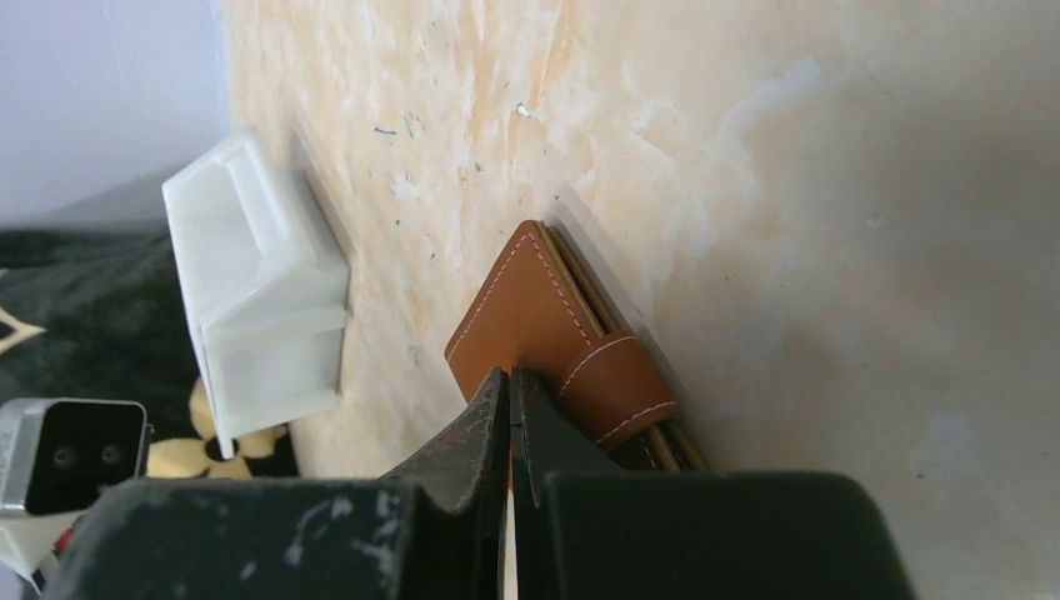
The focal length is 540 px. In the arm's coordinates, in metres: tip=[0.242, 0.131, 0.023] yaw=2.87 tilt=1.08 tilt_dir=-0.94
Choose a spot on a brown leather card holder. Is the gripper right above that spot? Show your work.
Brown leather card holder: pixel (539, 324)
Going straight down, the gripper lands at: (565, 364)
Error right in the picture ≈ 0.008 m, after correcting for the viewing angle (in raw pixels, the point is left of the landing spot)
Error up in the picture ≈ 0.018 m
Picture right, in the arm's axes = (cos(yaw), sin(yaw)) = (cos(2.87), sin(2.87)) = (-0.963, 0.268)
Picture up, in the arm's axes = (-sin(yaw), cos(yaw)) = (-0.268, -0.963)
Move = error right * picture right + error up * picture up = 0.008 * (-0.963, 0.268) + 0.018 * (-0.268, -0.963) = (-0.013, -0.015) m
Goal = tip + move = (0.242, 0.131) + (-0.013, -0.015) = (0.229, 0.116) m
Length of the move = sqrt((-0.013)^2 + (-0.015)^2) = 0.01985 m
Lined up (within 0.02 m)? 0.01985 < 0.02, so yes
